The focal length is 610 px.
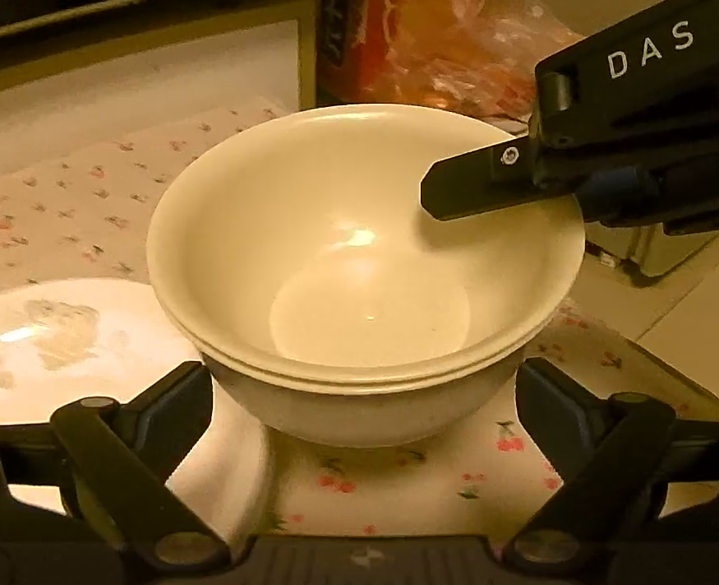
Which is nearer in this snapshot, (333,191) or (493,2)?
(333,191)

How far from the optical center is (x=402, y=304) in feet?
0.618

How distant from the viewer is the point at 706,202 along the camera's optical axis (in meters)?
0.161

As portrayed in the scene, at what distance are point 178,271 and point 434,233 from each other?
8.4 cm

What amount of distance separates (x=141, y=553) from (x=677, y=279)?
0.907m

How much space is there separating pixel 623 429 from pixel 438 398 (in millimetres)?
49

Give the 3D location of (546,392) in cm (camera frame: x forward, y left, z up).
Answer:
(11.9, -3.7, -2.1)

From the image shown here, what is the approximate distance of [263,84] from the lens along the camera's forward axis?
21.27 inches

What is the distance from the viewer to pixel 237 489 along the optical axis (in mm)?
178

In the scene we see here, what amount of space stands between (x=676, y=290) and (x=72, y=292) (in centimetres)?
80.9

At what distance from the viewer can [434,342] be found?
17.7 centimetres

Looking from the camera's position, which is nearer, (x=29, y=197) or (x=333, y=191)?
(x=333, y=191)

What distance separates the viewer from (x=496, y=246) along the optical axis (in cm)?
18.0

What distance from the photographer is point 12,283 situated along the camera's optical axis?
0.316 metres

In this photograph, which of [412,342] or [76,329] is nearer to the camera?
[412,342]

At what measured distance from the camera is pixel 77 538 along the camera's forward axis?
0.061 meters

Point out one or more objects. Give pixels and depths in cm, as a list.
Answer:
- white plate (42, 366): 23.9 cm

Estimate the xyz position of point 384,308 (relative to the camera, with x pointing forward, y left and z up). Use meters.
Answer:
(0.187, -0.008, -0.005)
